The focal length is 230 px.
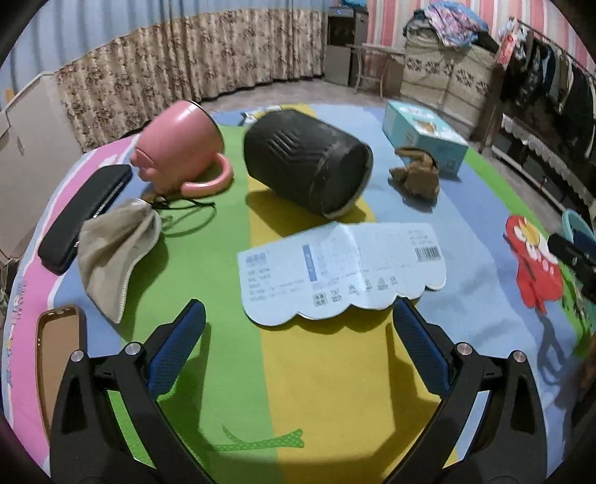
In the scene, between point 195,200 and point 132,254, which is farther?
point 195,200

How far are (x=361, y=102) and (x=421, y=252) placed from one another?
7.041 ft

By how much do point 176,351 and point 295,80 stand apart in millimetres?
3000

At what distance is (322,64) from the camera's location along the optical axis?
7.561 ft

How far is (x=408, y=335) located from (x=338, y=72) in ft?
9.565

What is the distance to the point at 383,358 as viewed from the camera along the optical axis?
4.27 inches

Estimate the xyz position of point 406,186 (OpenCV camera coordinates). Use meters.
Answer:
(0.098, -0.045, 0.189)

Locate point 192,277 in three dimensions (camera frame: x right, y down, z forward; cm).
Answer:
(-7.0, 2.7, 14.0)

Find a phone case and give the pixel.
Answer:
(56, 357)

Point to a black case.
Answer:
[82,216]

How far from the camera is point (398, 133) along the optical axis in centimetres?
23.9

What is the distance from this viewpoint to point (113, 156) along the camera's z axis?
261mm

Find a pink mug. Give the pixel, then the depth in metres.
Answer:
(178, 148), 0.165 metres

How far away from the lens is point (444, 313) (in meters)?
0.122

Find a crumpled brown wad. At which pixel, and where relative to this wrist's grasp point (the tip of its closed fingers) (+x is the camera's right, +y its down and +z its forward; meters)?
(415,174), offset (0.103, -0.088, 0.045)

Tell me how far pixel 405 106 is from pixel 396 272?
24.4cm

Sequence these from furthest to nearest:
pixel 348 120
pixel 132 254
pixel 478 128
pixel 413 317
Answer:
pixel 478 128 → pixel 348 120 → pixel 132 254 → pixel 413 317

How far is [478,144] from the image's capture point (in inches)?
57.82

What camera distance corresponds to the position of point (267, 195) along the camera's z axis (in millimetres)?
189

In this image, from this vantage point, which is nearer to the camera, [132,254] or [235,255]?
[132,254]

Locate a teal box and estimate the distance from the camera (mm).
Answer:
[425, 137], 193 mm

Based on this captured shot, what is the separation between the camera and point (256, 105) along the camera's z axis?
172.0 cm

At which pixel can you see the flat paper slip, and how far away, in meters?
(343, 268), 0.126 meters
